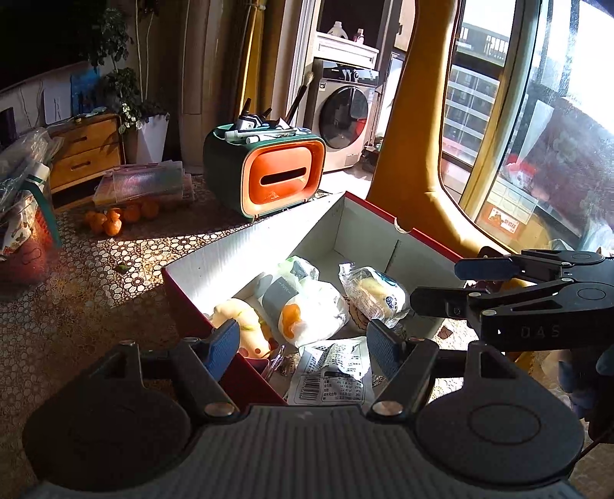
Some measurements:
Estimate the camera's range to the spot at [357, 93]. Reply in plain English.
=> The image puts the spot at [357, 93] at a depth of 180.6 cm.
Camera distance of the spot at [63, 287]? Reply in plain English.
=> Relative to the camera, the spot at [63, 287] sits at a depth of 31.9 cm.
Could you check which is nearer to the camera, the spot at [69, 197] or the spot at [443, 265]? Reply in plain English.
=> Of the spot at [69, 197] and the spot at [443, 265], the one in front from the camera's view is the spot at [443, 265].
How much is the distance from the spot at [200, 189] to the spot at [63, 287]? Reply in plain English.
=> The estimated distance from the spot at [63, 287] to the spot at [200, 189] is 34.9 cm.
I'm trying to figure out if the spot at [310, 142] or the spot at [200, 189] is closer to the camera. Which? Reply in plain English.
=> Comparing the spot at [310, 142] and the spot at [200, 189], the smaller distance from the camera belongs to the spot at [310, 142].
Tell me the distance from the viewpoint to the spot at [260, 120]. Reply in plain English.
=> The spot at [260, 120] appears at a camera distance of 50.3 cm.
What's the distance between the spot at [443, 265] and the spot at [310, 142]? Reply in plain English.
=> The distance separating the spot at [443, 265] and the spot at [310, 142] is roughly 30.5 cm.
